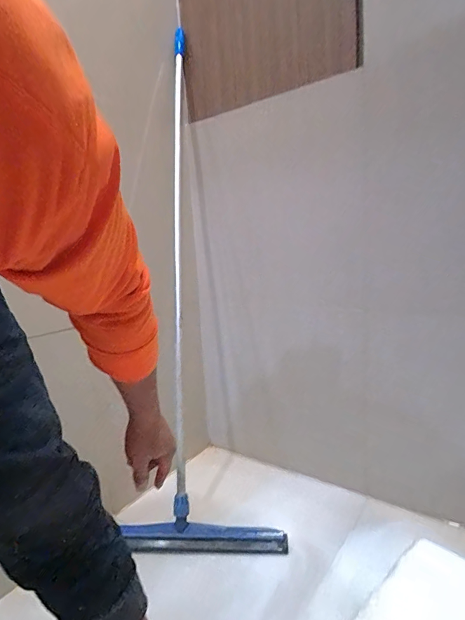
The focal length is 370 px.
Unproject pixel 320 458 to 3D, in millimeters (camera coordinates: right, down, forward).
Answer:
(285, 480, 1212)

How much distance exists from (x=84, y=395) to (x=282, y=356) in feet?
2.000

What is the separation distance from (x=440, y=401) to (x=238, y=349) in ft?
2.061

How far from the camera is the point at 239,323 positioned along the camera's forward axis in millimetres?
1275

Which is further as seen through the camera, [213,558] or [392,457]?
[392,457]

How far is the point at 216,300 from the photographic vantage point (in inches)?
51.26

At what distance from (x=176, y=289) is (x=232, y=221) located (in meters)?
0.294

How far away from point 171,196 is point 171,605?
0.966 meters

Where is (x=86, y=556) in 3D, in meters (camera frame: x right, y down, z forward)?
(-0.204, 0.345, 0.524)

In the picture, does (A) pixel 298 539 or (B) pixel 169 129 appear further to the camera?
(B) pixel 169 129

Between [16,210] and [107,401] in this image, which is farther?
[107,401]

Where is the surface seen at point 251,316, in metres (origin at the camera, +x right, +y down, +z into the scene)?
(0.062, 0.022, 1.239)

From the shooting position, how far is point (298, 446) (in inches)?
49.13

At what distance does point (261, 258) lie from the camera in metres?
1.132

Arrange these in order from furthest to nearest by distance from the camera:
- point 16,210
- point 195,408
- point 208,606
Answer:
point 195,408
point 208,606
point 16,210

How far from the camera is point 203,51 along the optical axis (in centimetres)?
116.5

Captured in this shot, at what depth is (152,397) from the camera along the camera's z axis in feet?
1.673

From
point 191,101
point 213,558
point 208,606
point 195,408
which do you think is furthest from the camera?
point 195,408

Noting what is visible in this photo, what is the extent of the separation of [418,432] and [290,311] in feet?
1.620

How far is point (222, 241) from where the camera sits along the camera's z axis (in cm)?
120.9

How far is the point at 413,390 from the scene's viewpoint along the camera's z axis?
1.033 m

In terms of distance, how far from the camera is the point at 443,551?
797mm

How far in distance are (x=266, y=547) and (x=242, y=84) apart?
1205mm
